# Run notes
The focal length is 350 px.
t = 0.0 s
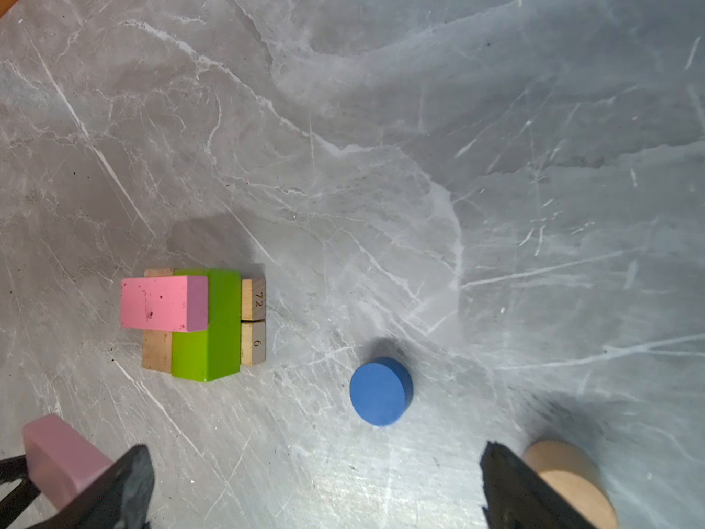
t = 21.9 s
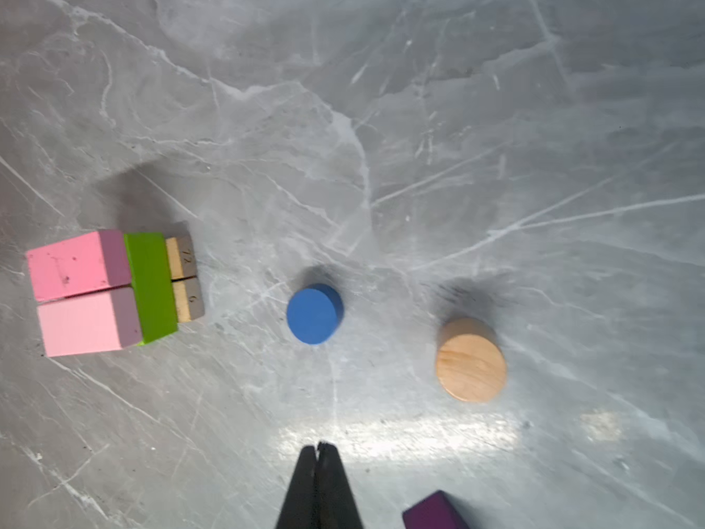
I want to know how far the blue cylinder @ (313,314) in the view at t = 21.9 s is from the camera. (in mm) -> 194 mm
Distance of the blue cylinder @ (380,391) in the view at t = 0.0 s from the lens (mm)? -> 177 mm
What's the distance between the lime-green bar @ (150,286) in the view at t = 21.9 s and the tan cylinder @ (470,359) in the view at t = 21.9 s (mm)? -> 177 mm
